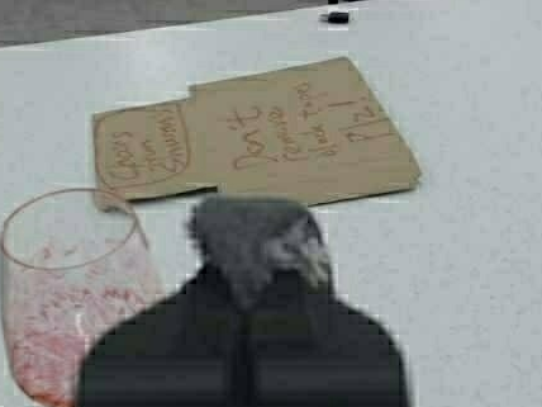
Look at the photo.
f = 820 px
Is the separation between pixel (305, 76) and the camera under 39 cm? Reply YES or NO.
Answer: NO.
